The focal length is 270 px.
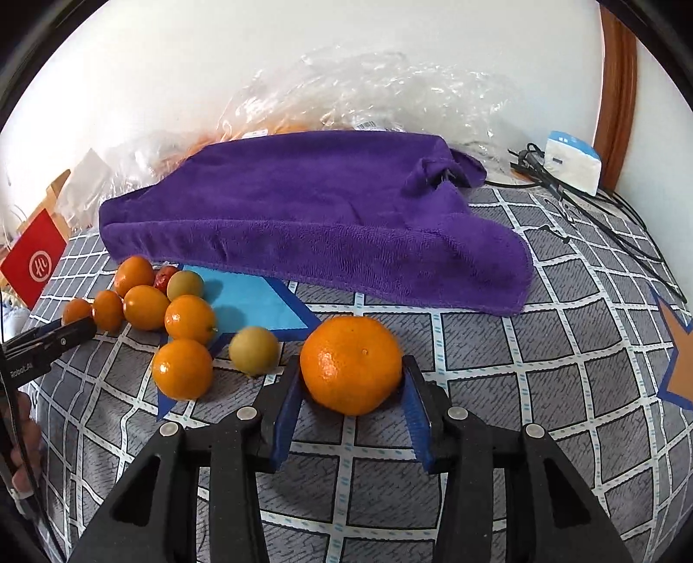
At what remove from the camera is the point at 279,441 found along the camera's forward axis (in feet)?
0.22

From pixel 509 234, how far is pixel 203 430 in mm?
165

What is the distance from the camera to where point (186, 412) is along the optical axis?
4.32 inches

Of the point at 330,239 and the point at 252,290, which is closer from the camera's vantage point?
the point at 330,239

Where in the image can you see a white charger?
[572, 163]

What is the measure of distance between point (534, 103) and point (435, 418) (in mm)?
522

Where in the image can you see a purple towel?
(312, 217)

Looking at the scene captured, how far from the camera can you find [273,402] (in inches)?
3.16

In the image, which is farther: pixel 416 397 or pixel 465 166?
pixel 465 166

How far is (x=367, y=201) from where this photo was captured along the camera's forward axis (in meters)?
0.21

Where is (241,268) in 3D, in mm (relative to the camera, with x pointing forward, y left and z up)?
(170, 75, 18)

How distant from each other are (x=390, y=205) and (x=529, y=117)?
38.7 centimetres

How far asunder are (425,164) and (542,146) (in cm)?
37.0

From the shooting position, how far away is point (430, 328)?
0.14 m

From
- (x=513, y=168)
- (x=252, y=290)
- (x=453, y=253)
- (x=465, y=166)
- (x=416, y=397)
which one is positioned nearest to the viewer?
(x=416, y=397)

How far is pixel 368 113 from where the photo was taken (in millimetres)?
292

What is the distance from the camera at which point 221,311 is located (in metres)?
0.15

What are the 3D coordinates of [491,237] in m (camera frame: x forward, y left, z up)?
(0.125, -0.074, 0.030)

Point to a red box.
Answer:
(33, 260)

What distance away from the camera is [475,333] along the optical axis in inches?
5.13
